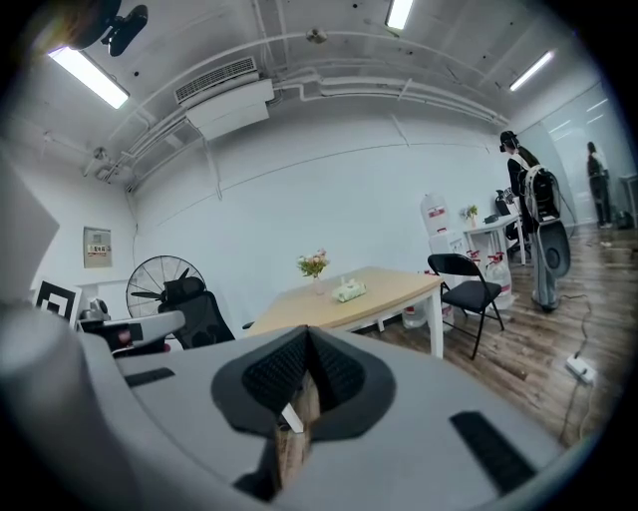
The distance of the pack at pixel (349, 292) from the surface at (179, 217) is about 223 cm.
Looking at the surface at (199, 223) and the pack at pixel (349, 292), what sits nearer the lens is the pack at pixel (349, 292).
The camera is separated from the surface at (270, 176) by 159 cm.
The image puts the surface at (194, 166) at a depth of 158 cm.
